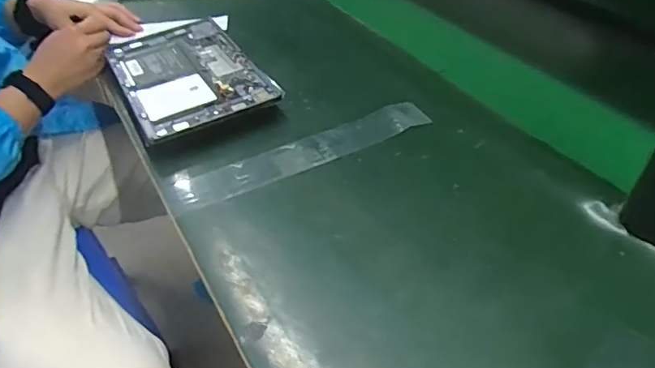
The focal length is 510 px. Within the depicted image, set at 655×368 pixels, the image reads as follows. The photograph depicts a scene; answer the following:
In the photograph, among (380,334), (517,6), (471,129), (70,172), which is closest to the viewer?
(380,334)

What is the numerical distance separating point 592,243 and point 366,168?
224mm

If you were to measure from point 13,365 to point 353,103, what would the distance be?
55.0 cm

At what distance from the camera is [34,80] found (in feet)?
2.089

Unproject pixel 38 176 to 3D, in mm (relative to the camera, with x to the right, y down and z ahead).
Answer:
(-438, -12, 749)

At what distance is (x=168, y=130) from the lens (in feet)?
1.849

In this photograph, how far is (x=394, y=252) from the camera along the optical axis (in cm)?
46.7

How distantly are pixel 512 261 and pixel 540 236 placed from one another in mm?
41

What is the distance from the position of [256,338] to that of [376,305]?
0.103 metres

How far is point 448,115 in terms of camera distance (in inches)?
23.52

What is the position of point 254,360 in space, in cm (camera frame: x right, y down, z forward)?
(-5.7, 13.8, 39.5)

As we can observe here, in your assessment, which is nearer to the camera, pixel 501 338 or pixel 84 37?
pixel 501 338

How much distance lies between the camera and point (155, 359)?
0.633m

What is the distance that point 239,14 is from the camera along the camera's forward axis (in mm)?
850

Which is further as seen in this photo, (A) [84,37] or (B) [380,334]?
(A) [84,37]

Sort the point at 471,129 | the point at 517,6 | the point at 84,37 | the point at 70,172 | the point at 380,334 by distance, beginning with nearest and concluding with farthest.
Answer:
the point at 380,334 < the point at 471,129 < the point at 84,37 < the point at 70,172 < the point at 517,6

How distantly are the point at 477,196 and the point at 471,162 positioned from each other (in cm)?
4.7

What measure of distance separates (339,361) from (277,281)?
0.292ft

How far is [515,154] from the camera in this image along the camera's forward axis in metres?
0.547

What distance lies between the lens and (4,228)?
0.673 metres

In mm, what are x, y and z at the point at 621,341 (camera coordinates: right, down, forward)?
(225, 121, 401)

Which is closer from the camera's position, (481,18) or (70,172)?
(70,172)

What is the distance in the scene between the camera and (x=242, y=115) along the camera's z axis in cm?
59.8
